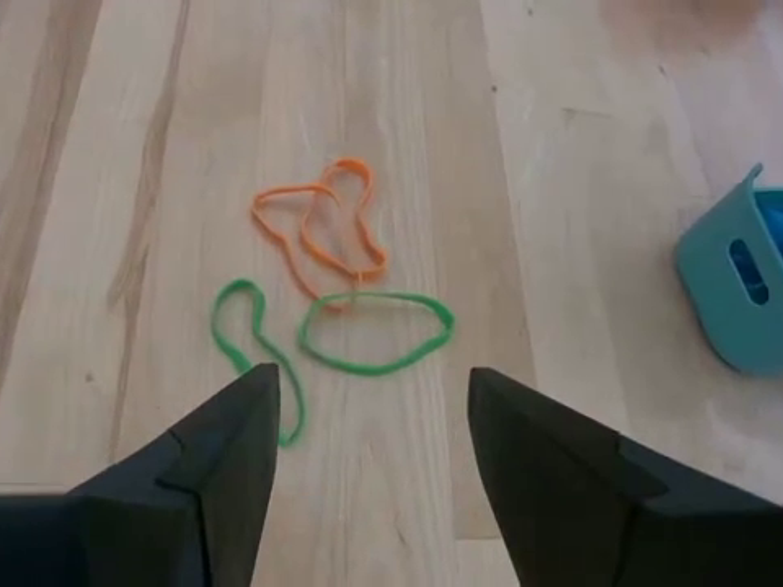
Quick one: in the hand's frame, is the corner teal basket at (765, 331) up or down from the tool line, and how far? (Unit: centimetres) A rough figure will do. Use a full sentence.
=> The gripper's vertical error to the corner teal basket at (765, 331), expressed in its own frame, is 5 centimetres down.
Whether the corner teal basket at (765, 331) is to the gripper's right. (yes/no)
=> Yes
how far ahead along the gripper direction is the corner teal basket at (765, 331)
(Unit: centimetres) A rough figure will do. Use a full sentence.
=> Counting only the direction the gripper points, the corner teal basket at (765, 331) is ahead of the jaw tips by 13 centimetres.
